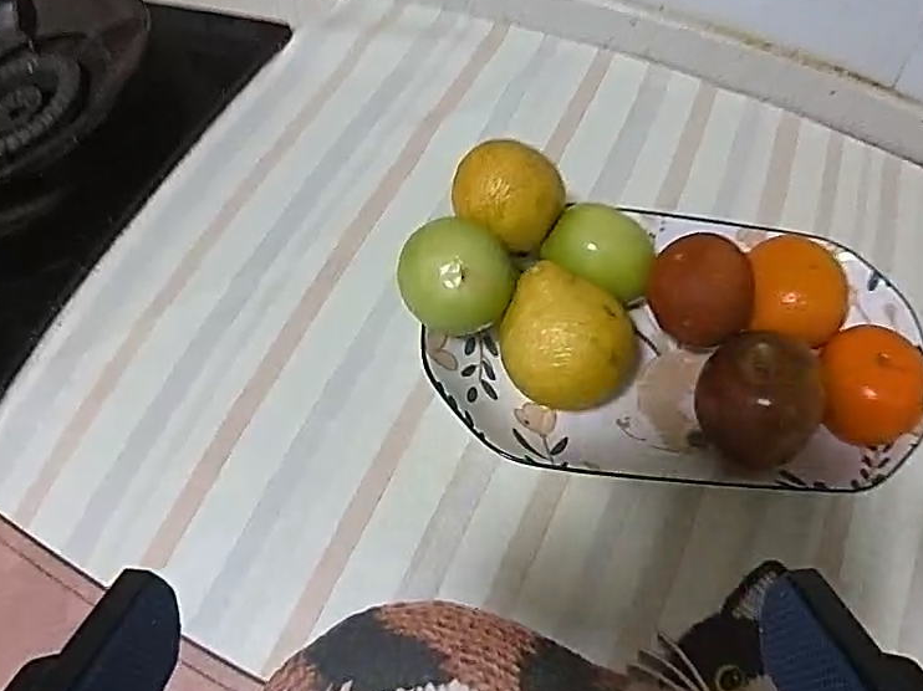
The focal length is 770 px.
Q1. Seen from the camera, does reaching the green apple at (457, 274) from its left put the hand between the brown fruit at (760, 397) and the green apple?
A1. no

Q2. After the brown fruit at (760, 397) and the green apple trade places, the green apple ends up on which side of where it started in the image, left or right?
A2. right

Q3. Say the oval patterned plate at (643, 431) is blown rightward. Does it drift toward the middle or the edge of the image?
A3. the edge

